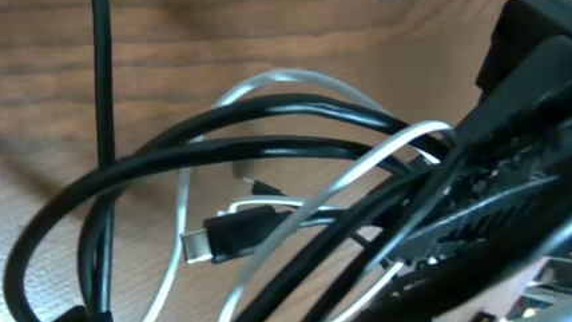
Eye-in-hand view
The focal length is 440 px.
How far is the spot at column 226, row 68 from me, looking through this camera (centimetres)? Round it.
27

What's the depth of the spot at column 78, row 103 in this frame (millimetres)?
203

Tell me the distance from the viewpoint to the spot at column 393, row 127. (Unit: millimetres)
142

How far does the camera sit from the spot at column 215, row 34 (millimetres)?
260

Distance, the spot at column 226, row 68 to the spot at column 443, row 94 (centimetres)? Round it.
29

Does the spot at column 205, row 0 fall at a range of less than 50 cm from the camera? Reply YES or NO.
YES.

